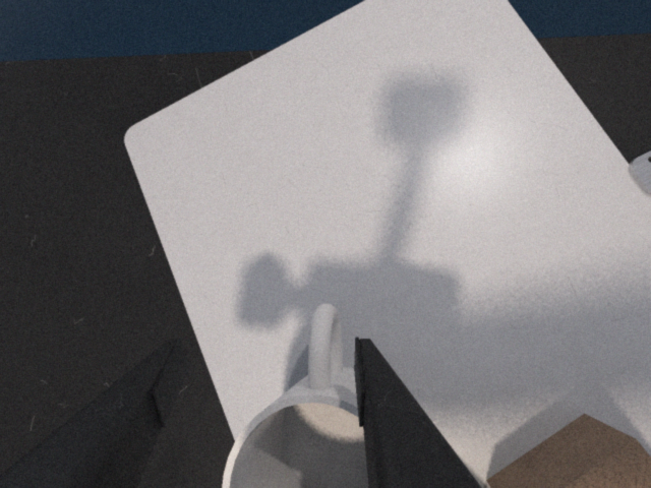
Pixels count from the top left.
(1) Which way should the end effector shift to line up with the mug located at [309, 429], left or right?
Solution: right
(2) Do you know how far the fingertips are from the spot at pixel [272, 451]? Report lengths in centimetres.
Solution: about 9.0 centimetres
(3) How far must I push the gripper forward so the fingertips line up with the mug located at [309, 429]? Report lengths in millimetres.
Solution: about 38 millimetres
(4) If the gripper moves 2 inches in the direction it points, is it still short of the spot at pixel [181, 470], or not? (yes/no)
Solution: no
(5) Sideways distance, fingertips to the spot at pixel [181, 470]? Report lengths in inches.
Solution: left: 2.7 inches
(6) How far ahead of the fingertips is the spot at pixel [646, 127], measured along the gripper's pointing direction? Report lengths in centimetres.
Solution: about 12.3 centimetres
